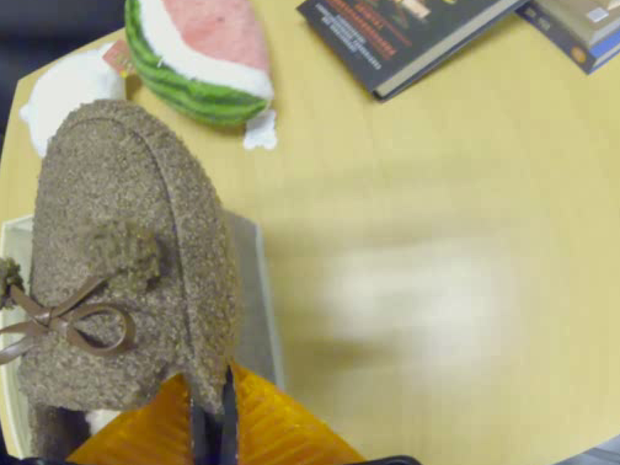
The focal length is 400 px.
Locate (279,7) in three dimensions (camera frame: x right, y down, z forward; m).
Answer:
(-0.027, -0.360, 0.475)

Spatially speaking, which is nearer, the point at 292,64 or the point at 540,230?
the point at 540,230

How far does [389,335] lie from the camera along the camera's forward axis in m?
0.356

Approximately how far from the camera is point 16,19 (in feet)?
1.609

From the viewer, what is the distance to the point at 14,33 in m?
0.521

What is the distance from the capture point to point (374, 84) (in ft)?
1.251

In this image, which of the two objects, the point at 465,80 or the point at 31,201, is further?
the point at 31,201

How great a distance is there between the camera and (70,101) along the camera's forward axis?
38.1 centimetres

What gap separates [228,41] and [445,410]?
1.526 feet

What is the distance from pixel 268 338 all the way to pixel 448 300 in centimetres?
17.1

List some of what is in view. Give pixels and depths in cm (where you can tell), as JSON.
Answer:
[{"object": "ribbon bow", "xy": [57, 322]}, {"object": "storage box", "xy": [262, 299], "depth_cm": 36.6}, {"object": "wooden table", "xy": [535, 151], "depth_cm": 36.6}, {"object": "brown fuzzy shoe", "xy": [124, 262]}, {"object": "watermelon-slice plush toy", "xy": [197, 41], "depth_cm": 34.0}]

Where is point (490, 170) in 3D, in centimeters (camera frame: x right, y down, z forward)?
(18.9, -6.6, 37.3)

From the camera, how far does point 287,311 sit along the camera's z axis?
1.253ft

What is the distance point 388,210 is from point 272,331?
0.569 feet

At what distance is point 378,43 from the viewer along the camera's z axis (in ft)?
1.240

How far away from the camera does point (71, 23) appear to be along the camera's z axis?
0.559m

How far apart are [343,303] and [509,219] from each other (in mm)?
188

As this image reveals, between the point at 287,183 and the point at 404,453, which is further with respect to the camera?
the point at 287,183
